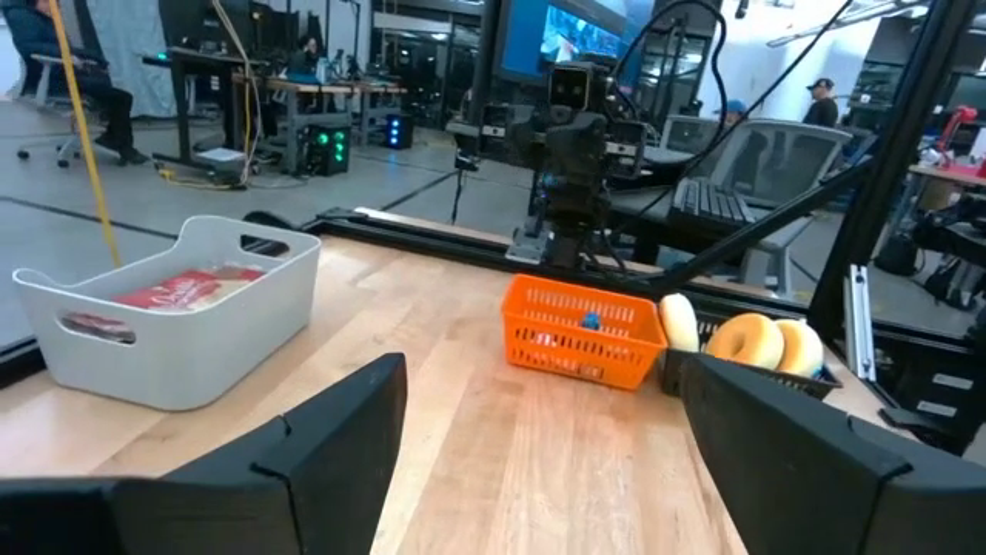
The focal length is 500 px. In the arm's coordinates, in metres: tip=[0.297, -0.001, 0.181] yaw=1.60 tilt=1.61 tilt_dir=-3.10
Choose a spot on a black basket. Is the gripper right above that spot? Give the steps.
Black basket: at (669, 378)
Where the gripper would land: below the image
Gap right in the image ≈ 0.175 m
Gap up in the image ≈ 0.319 m
Image right, in the arm's axes = (cos(yaw), sin(yaw)) = (cos(1.60), sin(1.60)) = (-0.029, 1.000)
Image up, in the arm's axes = (-sin(yaw), cos(yaw)) = (-1.000, -0.029)
Move = gap right × image right + gap up × image up = 0.175 × (-0.029, 1.000) + 0.319 × (-1.000, -0.029) = (-0.324, 0.166) m
New position = tip + move = (0.297, -0.001) + (-0.324, 0.166) = (-0.027, 0.165) m
Length of the move = √((-0.324)² + 0.166²) = 0.364 m
Lined up (within 0.02 m)? 0.364 ≥ 0.02, so no
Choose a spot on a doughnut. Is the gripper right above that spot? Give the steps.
Doughnut: at (680, 322)
Where the gripper would land: below the image
Gap right in the image ≈ 0.175 m
Gap up in the image ≈ 0.331 m
Image right, in the arm's axes = (cos(yaw), sin(yaw)) = (cos(1.60), sin(1.60)) = (-0.029, 1.000)
Image up, in the arm's axes = (-sin(yaw), cos(yaw)) = (-1.000, -0.029)
Move = gap right × image right + gap up × image up = 0.175 × (-0.029, 1.000) + 0.331 × (-1.000, -0.029) = (-0.336, 0.165) m
New position = tip + move = (0.297, -0.001) + (-0.336, 0.165) = (-0.039, 0.164) m
Length of the move = √((-0.336)² + 0.165²) = 0.374 m
Lined up (within 0.02 m)? 0.374 ≥ 0.02, so no
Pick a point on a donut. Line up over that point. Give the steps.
Donut: at (747, 339)
Where the gripper would land: below the image
Gap right in the image ≈ 0.248 m
Gap up in the image ≈ 0.339 m
Image right, in the arm's axes = (cos(yaw), sin(yaw)) = (cos(1.60), sin(1.60)) = (-0.029, 1.000)
Image up, in the arm's axes = (-sin(yaw), cos(yaw)) = (-1.000, -0.029)
Move = gap right × image right + gap up × image up = 0.248 × (-0.029, 1.000) + 0.339 × (-1.000, -0.029) = (-0.346, 0.238) m
New position = tip + move = (0.297, -0.001) + (-0.346, 0.238) = (-0.049, 0.237) m
Length of the move = √((-0.346)² + 0.238²) = 0.420 m
Already lined up (within 0.02 m)? 0.420 ≥ 0.02, so no
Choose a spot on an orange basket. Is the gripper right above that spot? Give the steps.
Orange basket: at (607, 355)
Where the gripper would land: below the image
Gap right in the image ≈ 0.111 m
Gap up in the image ≈ 0.315 m
Image right, in the arm's axes = (cos(yaw), sin(yaw)) = (cos(1.60), sin(1.60)) = (-0.029, 1.000)
Image up, in the arm's axes = (-sin(yaw), cos(yaw)) = (-1.000, -0.029)
Move = gap right × image right + gap up × image up = 0.111 × (-0.029, 1.000) + 0.315 × (-1.000, -0.029) = (-0.318, 0.102) m
New position = tip + move = (0.297, -0.001) + (-0.318, 0.102) = (-0.021, 0.101) m
Length of the move = √((-0.318)² + 0.102²) = 0.334 m
Lined up (within 0.02 m)? 0.334 ≥ 0.02, so no
